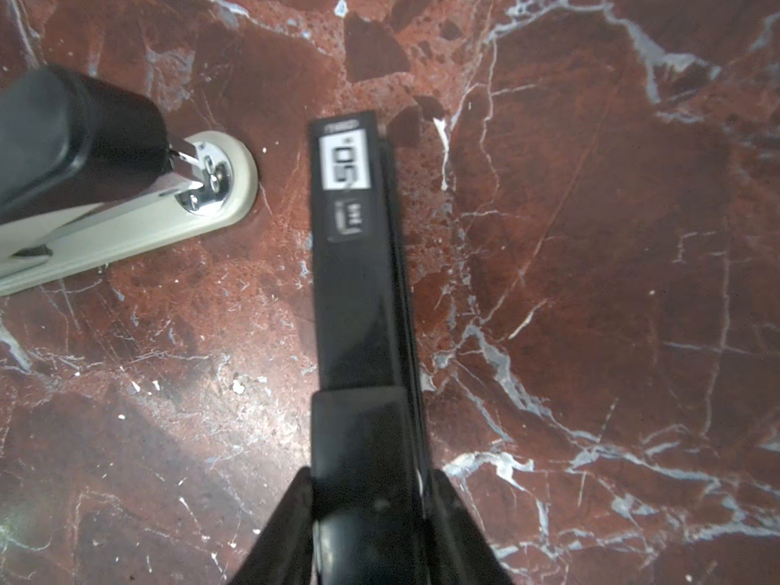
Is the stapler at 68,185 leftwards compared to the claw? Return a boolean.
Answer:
True
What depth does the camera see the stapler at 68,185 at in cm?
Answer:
9.0 centimetres.
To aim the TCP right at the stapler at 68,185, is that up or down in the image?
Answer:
Up.
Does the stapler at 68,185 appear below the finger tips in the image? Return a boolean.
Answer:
False.
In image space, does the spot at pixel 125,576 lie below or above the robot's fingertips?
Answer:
Below.
